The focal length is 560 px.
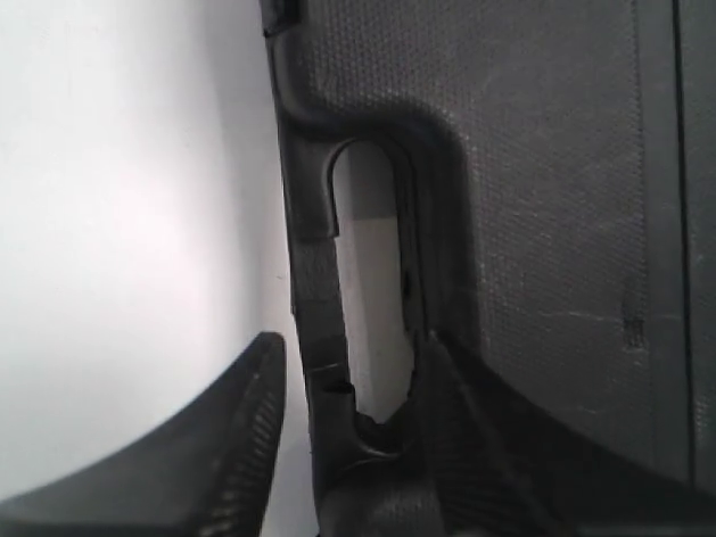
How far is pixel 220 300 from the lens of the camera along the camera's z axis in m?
0.207

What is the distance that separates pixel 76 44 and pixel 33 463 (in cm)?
14.7

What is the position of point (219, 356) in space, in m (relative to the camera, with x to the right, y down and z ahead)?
(-0.052, 0.033, 0.210)

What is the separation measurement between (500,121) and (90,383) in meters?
0.165

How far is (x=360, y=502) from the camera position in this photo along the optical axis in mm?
165

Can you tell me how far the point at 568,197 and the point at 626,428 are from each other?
2.85 inches

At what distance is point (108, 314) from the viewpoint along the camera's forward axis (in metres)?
0.200

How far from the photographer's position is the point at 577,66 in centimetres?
15.6

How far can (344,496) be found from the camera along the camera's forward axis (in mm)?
169

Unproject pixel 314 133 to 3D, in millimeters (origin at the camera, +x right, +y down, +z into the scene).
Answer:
(-12, -39, 159)

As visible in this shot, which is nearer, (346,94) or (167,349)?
(346,94)

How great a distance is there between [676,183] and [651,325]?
0.139 ft

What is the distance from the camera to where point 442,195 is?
0.524 ft

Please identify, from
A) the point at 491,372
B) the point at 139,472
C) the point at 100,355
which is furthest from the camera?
the point at 100,355

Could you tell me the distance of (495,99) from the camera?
0.153 metres

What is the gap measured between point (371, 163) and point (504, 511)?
151 mm

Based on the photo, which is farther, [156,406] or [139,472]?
[156,406]

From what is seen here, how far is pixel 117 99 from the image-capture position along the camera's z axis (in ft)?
0.621

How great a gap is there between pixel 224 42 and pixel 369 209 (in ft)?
0.254

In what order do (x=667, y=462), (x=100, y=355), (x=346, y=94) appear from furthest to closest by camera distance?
1. (x=100, y=355)
2. (x=667, y=462)
3. (x=346, y=94)

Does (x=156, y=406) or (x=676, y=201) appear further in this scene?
(x=156, y=406)

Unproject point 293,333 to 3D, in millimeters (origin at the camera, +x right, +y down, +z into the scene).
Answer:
(-25, 25, 214)

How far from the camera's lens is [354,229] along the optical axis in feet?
0.682
